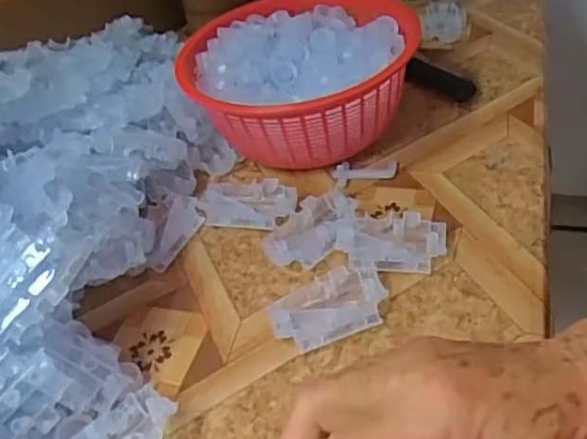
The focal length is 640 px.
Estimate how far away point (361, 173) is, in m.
0.48
